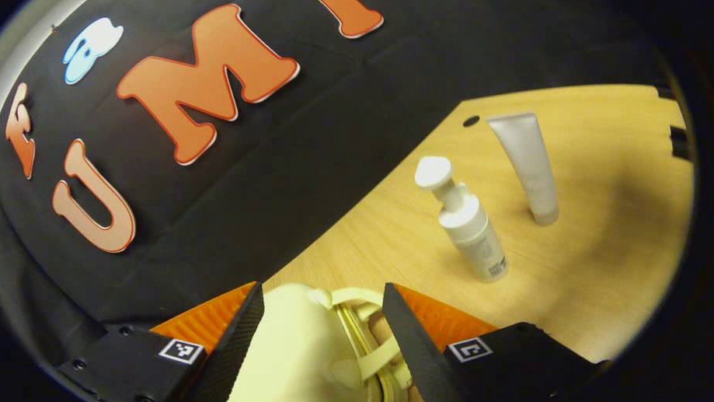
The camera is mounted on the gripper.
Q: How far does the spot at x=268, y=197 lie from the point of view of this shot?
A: It's 63.5 cm away.
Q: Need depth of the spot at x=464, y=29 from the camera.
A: The camera is 63.4 cm from the spot at x=464, y=29.
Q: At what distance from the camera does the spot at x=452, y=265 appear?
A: The depth is 34.3 cm.
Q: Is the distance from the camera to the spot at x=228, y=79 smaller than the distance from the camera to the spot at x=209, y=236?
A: yes
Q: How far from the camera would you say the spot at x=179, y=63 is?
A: The camera is 40.0 cm from the spot at x=179, y=63.
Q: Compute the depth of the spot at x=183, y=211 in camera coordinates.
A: The spot at x=183, y=211 sits about 53.5 cm away.
